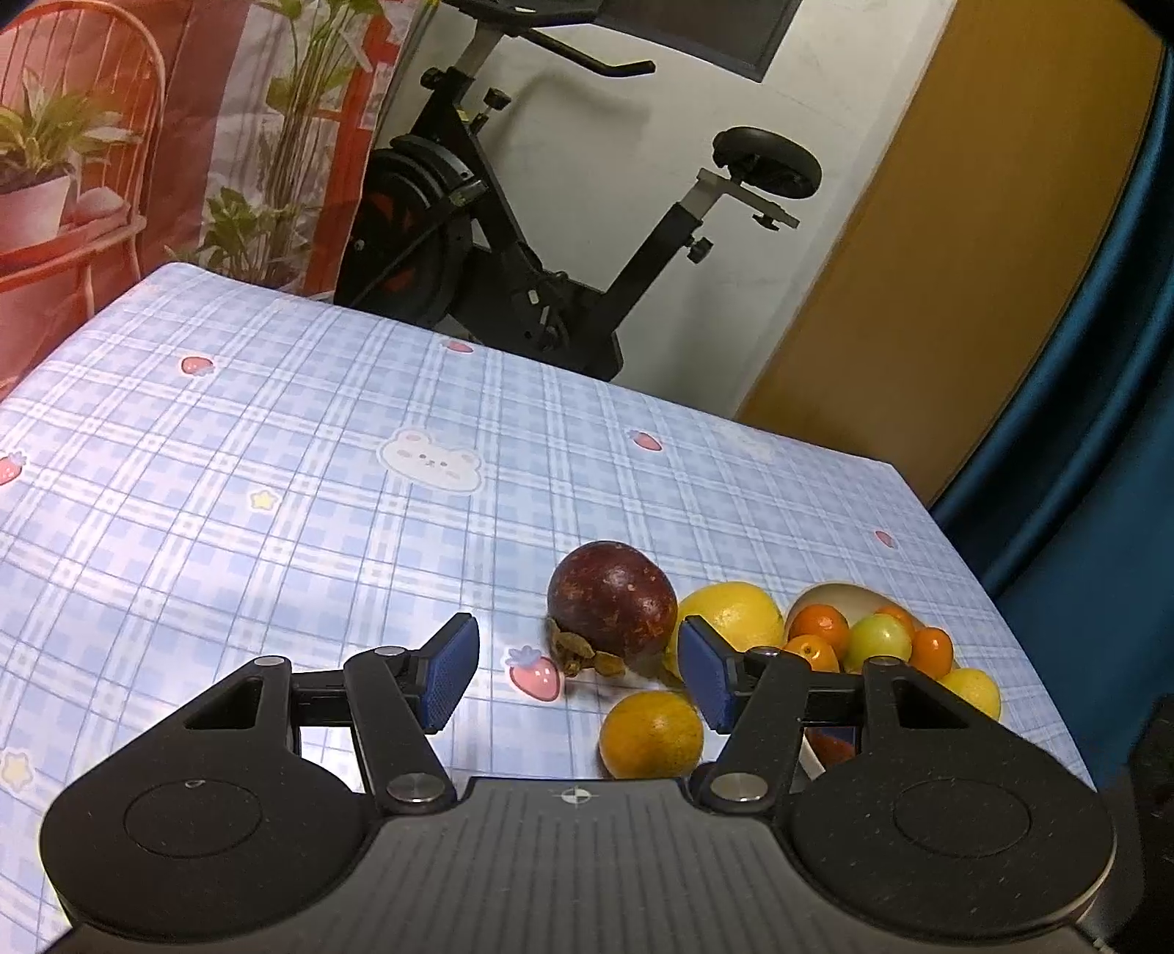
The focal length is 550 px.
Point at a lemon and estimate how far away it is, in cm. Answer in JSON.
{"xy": [729, 613], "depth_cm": 25.2}
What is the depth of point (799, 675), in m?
0.091
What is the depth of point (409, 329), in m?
0.461
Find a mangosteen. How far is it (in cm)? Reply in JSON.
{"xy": [610, 599], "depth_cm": 23.0}
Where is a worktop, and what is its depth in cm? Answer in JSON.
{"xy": [293, 456], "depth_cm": 29.0}
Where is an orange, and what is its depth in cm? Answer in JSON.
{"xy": [650, 736], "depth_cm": 20.1}
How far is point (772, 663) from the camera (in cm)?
9.9
